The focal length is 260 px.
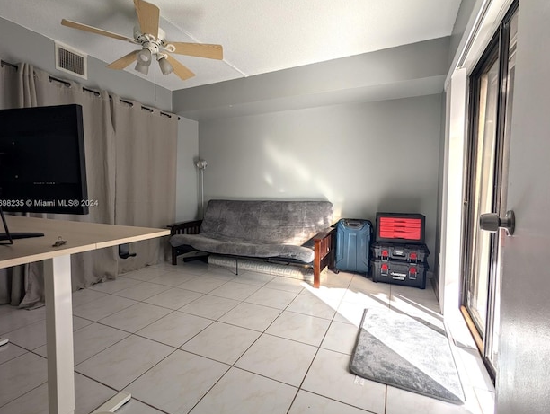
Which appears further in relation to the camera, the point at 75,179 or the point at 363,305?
the point at 363,305

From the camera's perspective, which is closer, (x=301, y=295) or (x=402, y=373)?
(x=402, y=373)

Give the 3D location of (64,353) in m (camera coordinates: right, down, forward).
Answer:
(-0.84, 0.58, 1.04)

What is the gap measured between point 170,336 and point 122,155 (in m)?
2.19

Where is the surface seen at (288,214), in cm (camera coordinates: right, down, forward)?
(18, 9, 354)

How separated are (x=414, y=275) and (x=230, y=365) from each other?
2.14m

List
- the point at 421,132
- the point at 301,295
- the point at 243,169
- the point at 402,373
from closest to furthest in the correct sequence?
the point at 402,373
the point at 301,295
the point at 421,132
the point at 243,169

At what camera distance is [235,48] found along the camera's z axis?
2.61 m

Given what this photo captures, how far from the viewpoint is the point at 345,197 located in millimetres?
3475

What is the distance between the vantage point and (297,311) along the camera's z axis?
7.41 ft

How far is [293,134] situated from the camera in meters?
3.67

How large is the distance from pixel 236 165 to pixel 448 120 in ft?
9.11

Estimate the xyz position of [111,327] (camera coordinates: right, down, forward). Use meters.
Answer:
(-1.21, 0.89, 1.94)

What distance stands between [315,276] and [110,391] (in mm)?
1943

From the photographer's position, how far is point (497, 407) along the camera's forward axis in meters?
0.72

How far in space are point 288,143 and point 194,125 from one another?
64.1 inches

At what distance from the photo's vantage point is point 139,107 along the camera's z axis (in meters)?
3.17

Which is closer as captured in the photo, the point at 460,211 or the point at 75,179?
the point at 75,179

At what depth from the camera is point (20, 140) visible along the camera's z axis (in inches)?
39.0

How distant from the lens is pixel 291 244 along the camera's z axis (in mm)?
3229

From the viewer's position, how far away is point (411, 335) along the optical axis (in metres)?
1.87

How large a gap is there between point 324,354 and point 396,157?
8.10 feet

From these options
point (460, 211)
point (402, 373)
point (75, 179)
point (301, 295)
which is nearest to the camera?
point (75, 179)
